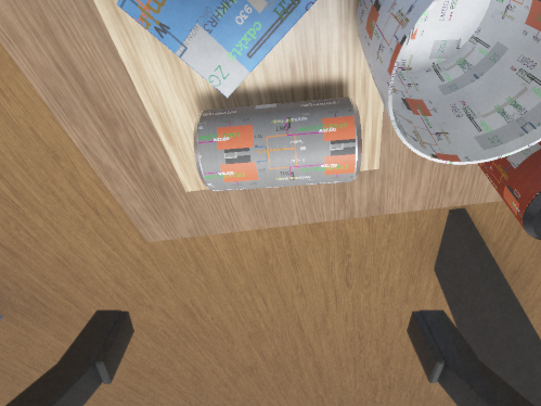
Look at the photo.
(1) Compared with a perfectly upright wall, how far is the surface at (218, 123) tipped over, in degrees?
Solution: 18°.
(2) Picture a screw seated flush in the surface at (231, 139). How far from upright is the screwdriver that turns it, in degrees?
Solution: 47°.
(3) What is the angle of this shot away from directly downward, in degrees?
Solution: 44°.
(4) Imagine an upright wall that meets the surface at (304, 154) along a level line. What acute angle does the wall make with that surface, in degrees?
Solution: 69°.
